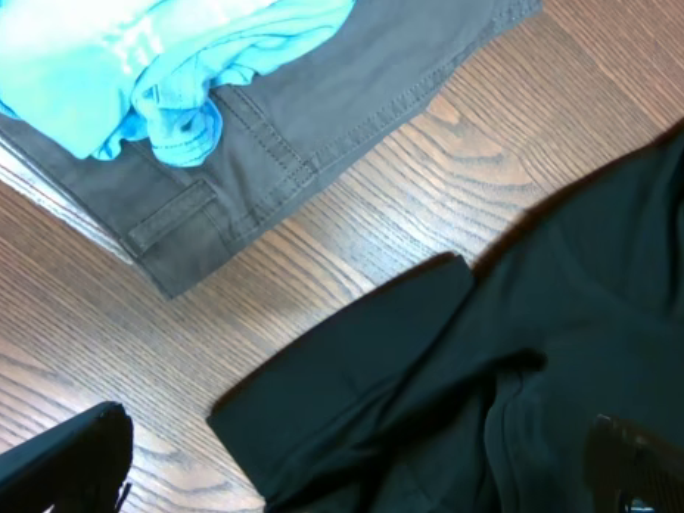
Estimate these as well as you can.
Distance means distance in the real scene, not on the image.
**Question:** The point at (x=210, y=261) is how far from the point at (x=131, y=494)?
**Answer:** Approx. 18.5 cm

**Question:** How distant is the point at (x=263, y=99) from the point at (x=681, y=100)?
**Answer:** Approx. 29.5 cm

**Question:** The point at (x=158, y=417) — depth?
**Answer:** Approx. 30.5 cm

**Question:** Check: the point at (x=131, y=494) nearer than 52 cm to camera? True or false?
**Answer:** True

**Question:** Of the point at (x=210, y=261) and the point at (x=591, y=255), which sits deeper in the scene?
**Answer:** The point at (x=591, y=255)

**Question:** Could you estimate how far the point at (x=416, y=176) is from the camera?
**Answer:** Approx. 31.0 cm

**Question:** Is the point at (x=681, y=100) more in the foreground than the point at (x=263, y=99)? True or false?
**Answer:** False

